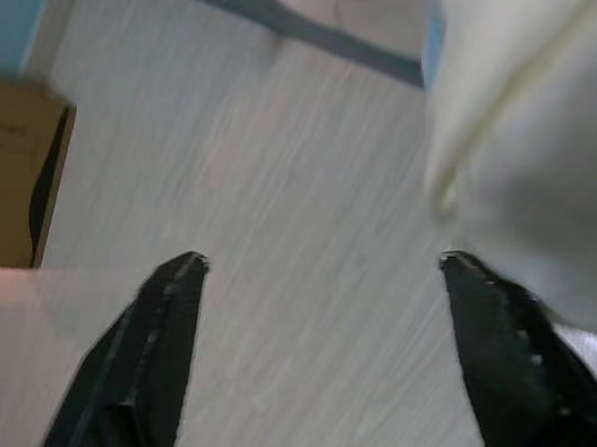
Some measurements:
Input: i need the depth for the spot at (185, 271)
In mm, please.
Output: 96
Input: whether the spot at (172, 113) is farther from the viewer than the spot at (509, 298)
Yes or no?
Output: yes
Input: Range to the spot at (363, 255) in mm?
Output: 576
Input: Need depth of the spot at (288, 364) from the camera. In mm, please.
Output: 621
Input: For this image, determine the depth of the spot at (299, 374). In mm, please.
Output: 611
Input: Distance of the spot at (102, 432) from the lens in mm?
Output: 65
